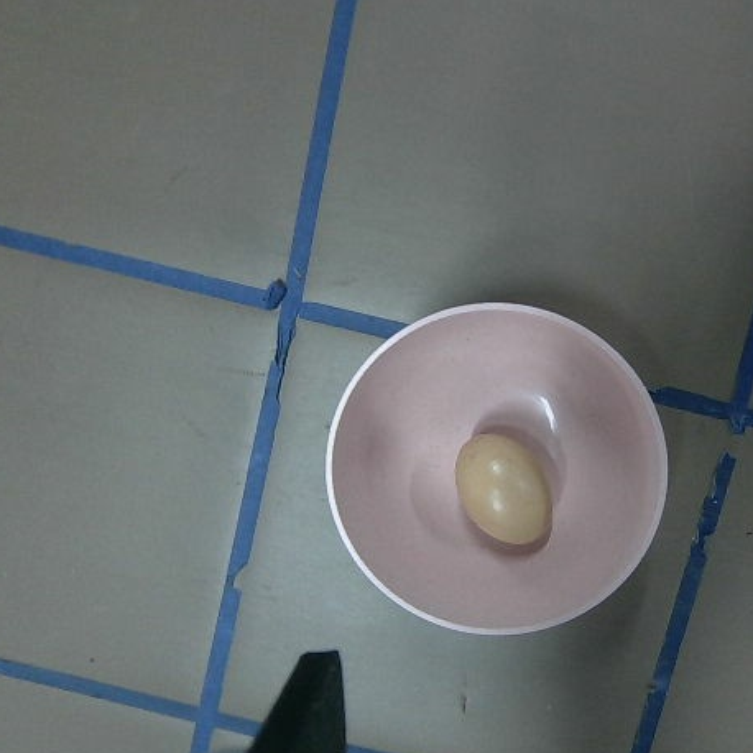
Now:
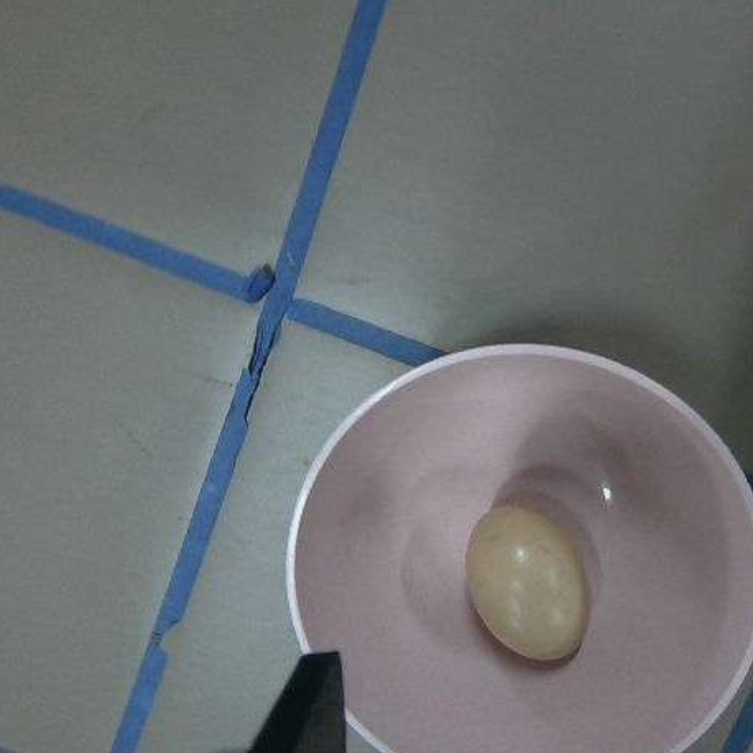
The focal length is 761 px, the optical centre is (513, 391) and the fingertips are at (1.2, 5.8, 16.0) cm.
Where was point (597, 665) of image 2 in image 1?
[557, 559]
